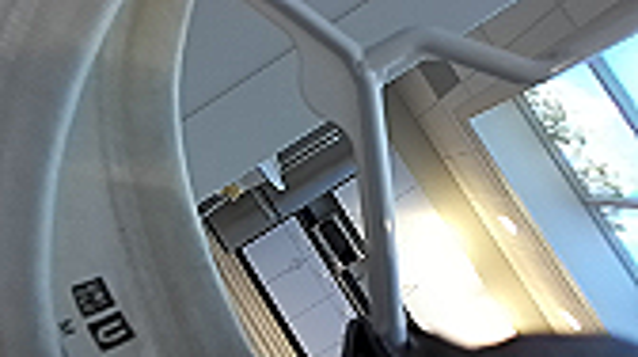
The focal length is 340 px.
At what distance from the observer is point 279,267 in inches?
136.92

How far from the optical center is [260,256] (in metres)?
3.473

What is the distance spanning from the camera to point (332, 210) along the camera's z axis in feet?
11.688
